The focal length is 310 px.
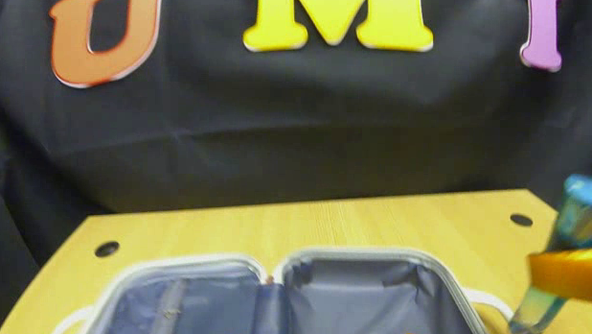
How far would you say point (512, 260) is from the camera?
14.75 inches

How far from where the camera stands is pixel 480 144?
1.777ft

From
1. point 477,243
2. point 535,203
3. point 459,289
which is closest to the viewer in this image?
point 459,289

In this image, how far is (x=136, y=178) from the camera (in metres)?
0.558

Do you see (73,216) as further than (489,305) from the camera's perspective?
Yes

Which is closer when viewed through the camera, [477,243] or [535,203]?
[477,243]

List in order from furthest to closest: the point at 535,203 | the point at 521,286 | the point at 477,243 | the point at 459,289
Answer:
the point at 535,203
the point at 477,243
the point at 521,286
the point at 459,289

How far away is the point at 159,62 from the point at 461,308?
61.2 centimetres

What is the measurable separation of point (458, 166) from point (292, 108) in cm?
35.6

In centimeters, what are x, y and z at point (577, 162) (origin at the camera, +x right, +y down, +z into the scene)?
(72.1, -5.6, 54.2)

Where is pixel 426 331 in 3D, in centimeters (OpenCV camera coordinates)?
(14.5, 20.6, 27.0)

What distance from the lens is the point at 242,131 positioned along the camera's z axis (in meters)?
0.531

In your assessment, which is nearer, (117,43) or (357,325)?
(357,325)

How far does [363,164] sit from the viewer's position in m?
0.560

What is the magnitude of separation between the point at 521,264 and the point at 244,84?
57.0 centimetres

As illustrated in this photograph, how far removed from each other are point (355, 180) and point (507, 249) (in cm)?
31.6

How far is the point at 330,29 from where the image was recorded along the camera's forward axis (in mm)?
465

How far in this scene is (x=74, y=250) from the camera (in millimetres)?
455

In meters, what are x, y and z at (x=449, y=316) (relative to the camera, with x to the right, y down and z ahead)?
(0.162, 0.175, 0.254)

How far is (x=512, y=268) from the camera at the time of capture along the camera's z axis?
358 millimetres

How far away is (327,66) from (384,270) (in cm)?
37.5

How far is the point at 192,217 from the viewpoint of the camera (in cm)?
56.2

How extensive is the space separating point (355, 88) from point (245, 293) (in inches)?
15.79
